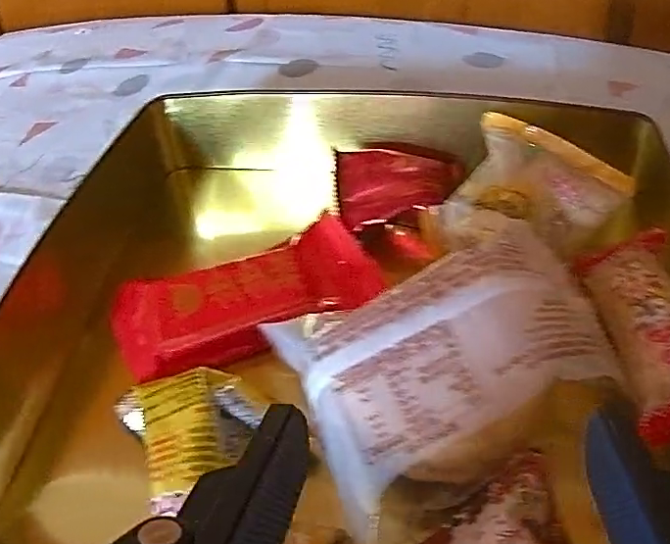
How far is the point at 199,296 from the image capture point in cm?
25.4

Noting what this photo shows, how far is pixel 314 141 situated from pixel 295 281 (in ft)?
0.340

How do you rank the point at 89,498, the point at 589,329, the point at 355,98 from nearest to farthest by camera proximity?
1. the point at 589,329
2. the point at 89,498
3. the point at 355,98

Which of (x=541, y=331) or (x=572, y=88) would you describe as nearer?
(x=541, y=331)

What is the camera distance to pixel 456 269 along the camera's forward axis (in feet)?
0.661

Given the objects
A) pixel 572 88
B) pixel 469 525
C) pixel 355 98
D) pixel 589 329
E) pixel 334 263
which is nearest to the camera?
pixel 469 525

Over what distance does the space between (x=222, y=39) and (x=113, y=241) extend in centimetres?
26.6

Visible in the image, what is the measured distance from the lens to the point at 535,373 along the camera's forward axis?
173 millimetres

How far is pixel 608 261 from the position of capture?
0.241 m

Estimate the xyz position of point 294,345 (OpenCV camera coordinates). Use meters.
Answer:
(-0.015, 0.026, 0.214)

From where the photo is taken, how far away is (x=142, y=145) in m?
0.321

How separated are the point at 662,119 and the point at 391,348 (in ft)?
0.981

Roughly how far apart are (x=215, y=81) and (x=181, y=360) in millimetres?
265

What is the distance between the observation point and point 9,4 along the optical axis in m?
0.659

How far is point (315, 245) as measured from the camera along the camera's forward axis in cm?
28.1

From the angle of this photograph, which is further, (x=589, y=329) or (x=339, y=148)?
(x=339, y=148)

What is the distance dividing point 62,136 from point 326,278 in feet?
0.912

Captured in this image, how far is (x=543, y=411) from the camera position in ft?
0.572

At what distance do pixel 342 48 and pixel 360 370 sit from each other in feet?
1.118

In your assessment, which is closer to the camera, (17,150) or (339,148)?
(339,148)

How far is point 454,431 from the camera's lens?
0.172 m

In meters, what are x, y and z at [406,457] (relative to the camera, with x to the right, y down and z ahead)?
(0.020, 0.055, 0.173)

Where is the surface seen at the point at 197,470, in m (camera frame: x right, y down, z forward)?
(-0.045, 0.062, 0.181)
